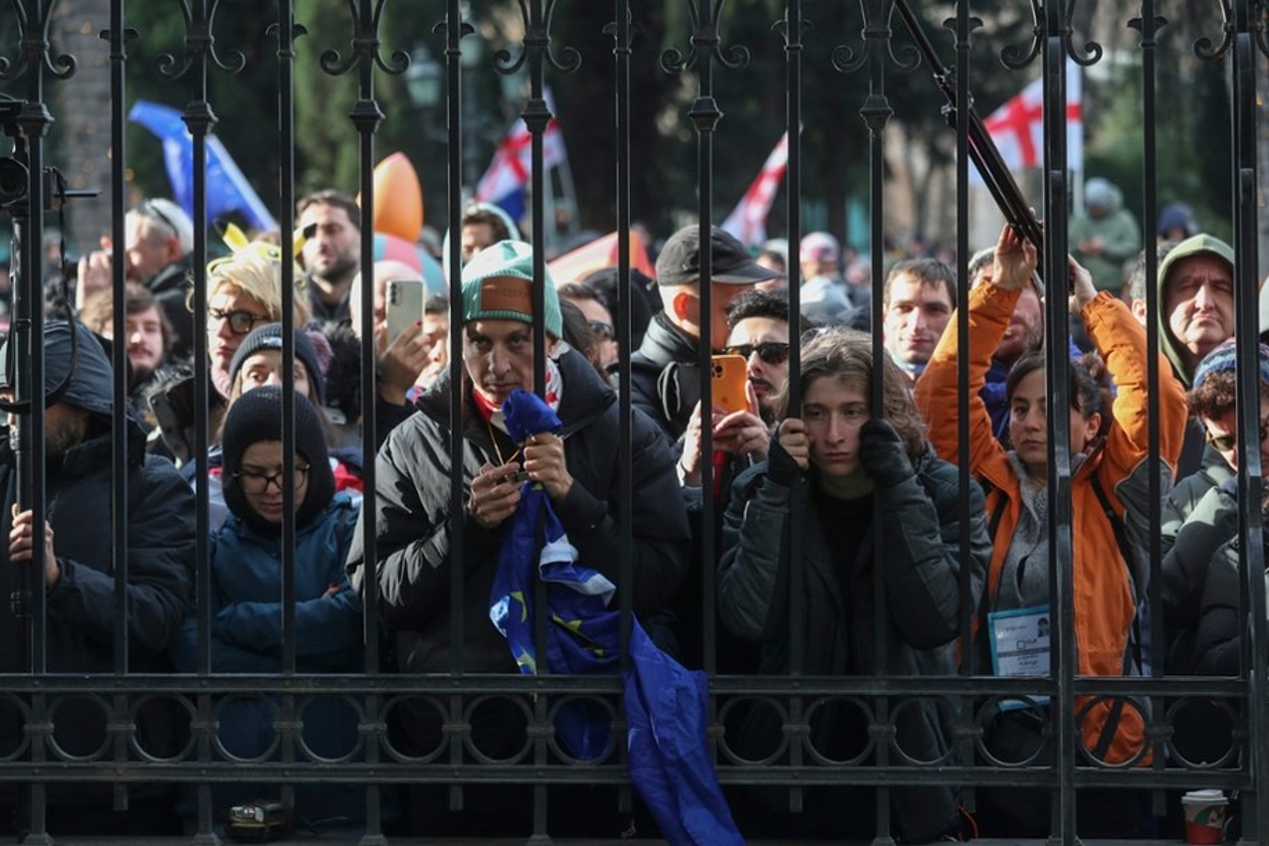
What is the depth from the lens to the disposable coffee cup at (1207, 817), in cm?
903.9
